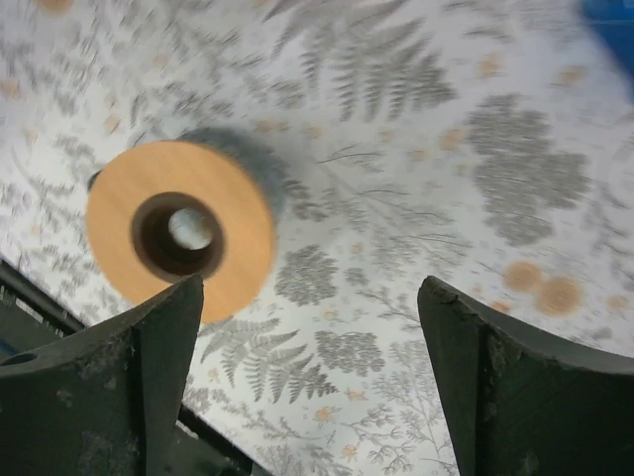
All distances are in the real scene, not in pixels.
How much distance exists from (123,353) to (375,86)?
27.7 centimetres

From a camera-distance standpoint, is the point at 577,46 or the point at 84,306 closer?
the point at 577,46

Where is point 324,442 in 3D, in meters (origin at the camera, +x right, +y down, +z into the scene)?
(0.010, 0.225, 0.427)

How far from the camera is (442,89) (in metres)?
0.302

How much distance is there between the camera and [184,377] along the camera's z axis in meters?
0.130

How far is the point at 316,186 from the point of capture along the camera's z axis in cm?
33.4

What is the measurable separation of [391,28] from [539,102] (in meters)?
0.129

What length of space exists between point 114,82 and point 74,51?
0.124 feet

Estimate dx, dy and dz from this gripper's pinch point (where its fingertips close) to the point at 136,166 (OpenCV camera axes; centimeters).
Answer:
(-10.4, -6.1, 7.9)

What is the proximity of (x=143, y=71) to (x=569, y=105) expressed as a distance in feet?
1.113

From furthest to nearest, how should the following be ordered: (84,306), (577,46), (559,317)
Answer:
1. (84,306)
2. (559,317)
3. (577,46)

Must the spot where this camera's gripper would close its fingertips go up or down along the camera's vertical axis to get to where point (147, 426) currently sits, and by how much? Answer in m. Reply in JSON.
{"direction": "down", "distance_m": 0.031}

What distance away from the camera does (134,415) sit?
0.304ft

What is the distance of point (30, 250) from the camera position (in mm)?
372

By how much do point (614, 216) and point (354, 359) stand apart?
26.4cm

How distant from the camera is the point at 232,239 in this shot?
0.784ft

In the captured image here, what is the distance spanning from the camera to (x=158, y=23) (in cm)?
30.0

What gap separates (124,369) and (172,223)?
7.27 inches

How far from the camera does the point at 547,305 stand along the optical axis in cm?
35.6

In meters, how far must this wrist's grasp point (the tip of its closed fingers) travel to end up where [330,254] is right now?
0.205

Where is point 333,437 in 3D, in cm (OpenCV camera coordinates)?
(2.0, 21.8, 42.4)

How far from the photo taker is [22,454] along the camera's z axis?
61 millimetres

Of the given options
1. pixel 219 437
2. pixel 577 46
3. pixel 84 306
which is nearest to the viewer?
pixel 577 46

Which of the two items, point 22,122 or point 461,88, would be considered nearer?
point 461,88

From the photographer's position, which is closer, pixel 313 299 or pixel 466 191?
pixel 466 191

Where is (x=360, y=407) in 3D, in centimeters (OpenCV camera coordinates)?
(4.7, 17.7, 40.8)

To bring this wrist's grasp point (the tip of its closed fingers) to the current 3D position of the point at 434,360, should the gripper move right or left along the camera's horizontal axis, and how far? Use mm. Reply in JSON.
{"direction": "right", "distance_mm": 43}
